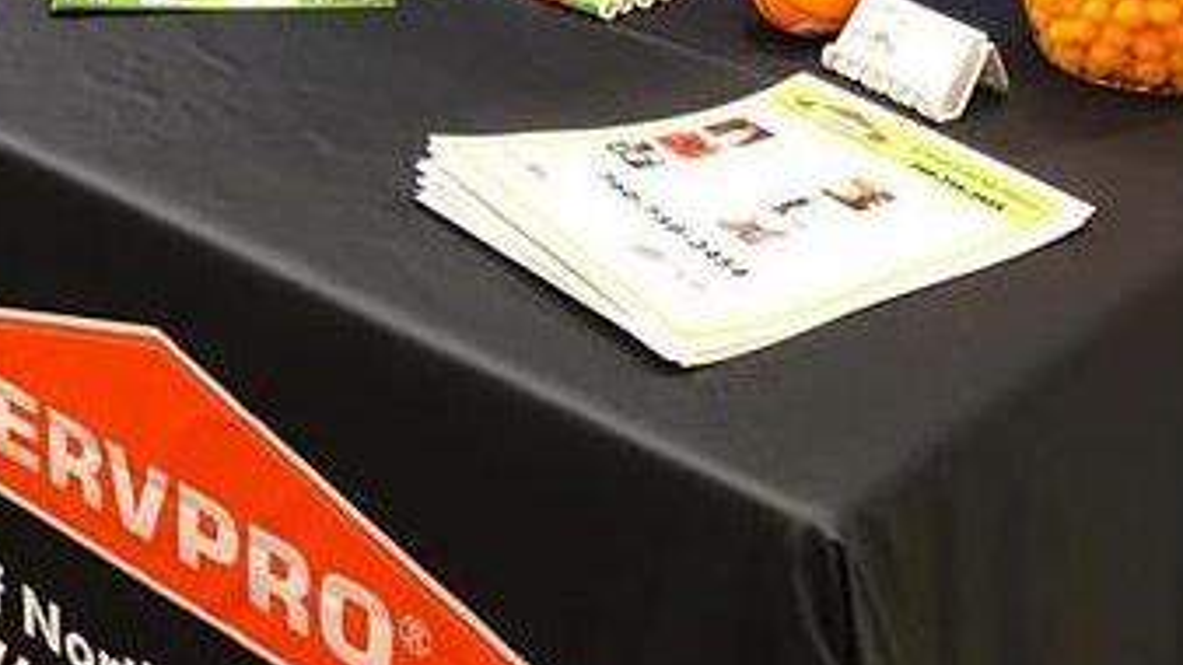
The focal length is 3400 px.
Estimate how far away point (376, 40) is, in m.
1.904
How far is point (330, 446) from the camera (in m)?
1.692
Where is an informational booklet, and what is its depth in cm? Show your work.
Location: (740, 215)
Edges: (432, 208), (1090, 215)
Apparent size = √((1090 − 432)² + (215 − 208)²) = 658 px
Real size ≈ 32.8 cm
Depth = focal length × real size ÷ apparent size = 3400 × 32.8 ÷ 658 = 169.5 cm
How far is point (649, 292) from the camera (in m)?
1.636
